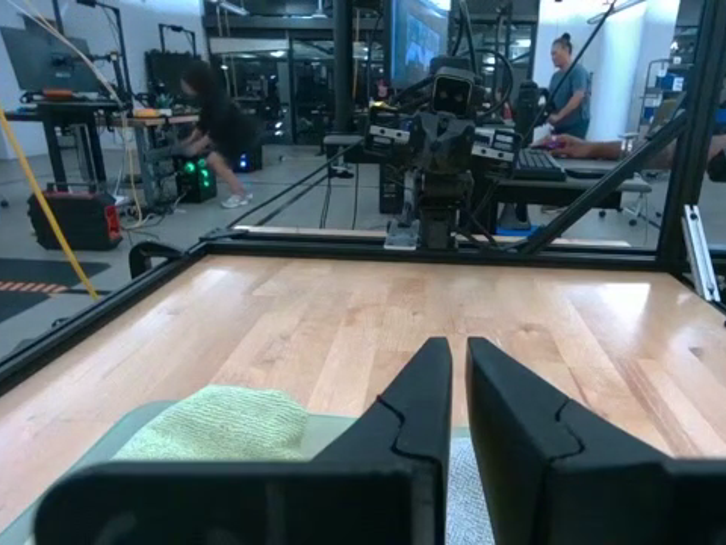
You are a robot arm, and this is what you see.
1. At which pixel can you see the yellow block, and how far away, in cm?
I can't find the yellow block in this picture.
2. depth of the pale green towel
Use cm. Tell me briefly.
26.0 centimeters or so.
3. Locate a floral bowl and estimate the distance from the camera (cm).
The camera can't see the floral bowl from here.
